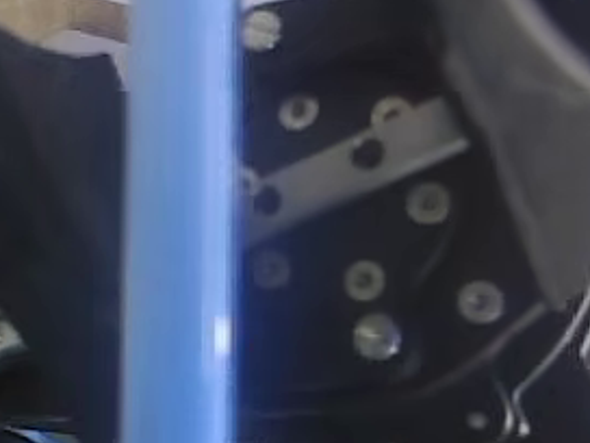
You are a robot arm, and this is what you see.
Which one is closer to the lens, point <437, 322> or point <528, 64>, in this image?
Point <437, 322> and point <528, 64> differ in depth, and the closer of them is point <528, 64>.
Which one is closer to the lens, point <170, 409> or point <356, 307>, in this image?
Point <170, 409> and point <356, 307> differ in depth, and the closer of them is point <170, 409>.
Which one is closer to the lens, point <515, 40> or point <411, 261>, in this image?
Point <515, 40> and point <411, 261> differ in depth, and the closer of them is point <515, 40>.
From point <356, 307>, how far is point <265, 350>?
The 3D distance between point <356, 307> and point <265, 350> comes to 15 millimeters.
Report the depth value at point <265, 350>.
Point <265, 350> sits 163 millimeters from the camera.
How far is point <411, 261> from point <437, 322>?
Point <411, 261> and point <437, 322> are 10 millimeters apart.
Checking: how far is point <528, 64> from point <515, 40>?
In the real scene, point <528, 64> and point <515, 40> are separated by 3 millimeters, point to point.
